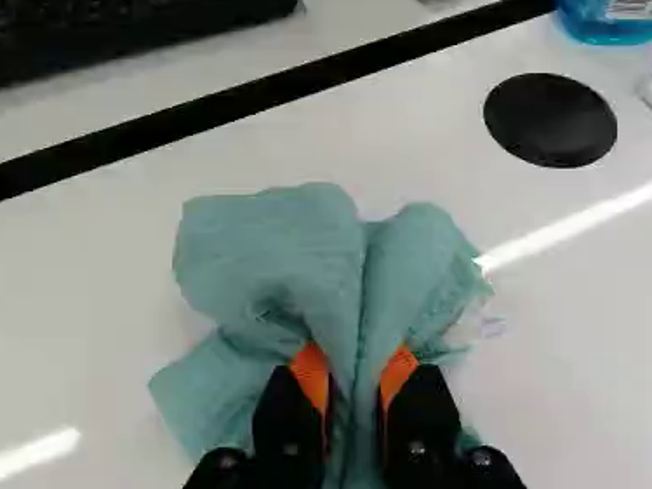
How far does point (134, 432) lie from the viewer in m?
0.199

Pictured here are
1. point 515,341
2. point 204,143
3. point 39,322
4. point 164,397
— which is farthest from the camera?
point 204,143

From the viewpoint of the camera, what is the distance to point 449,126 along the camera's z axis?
11.42 inches

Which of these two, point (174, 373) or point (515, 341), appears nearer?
point (174, 373)

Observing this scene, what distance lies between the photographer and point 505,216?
0.249 m

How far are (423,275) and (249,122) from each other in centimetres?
20.6

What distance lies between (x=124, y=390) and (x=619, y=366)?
253 millimetres

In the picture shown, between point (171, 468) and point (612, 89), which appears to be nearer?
point (171, 468)

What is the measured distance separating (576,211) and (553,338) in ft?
0.286

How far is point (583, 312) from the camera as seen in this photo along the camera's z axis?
0.214 m

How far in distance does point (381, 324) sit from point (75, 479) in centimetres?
16.8

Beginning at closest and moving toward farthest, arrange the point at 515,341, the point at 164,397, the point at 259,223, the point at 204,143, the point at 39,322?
the point at 259,223, the point at 164,397, the point at 515,341, the point at 39,322, the point at 204,143

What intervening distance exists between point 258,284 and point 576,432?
166 mm

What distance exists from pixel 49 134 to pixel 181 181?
10.3 centimetres

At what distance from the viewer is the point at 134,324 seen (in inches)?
9.04

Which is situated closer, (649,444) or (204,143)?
(649,444)

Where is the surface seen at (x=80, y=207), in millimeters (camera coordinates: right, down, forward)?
(-153, -22, 274)

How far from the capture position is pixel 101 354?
222 mm

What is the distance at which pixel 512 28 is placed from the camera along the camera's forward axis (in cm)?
34.1

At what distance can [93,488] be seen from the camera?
0.615ft

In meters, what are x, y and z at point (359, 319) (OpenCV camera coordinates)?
(0.011, 0.025, 0.135)

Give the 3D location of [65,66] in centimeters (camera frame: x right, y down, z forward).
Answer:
(-19.4, -13.1, 33.6)

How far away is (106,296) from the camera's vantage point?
239mm
